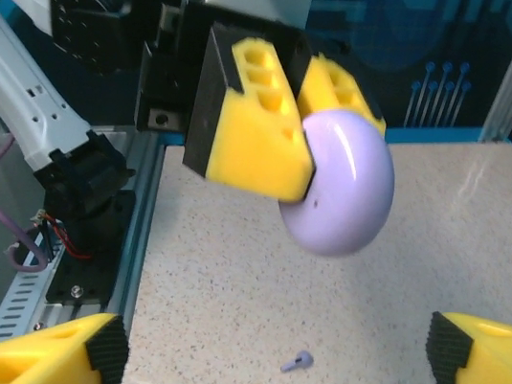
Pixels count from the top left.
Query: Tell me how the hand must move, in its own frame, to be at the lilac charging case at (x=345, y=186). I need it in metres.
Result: 0.020 to the right; 0.026 up; 0.029 forward
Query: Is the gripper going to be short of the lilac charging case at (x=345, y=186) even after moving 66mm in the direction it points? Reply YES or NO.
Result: NO.
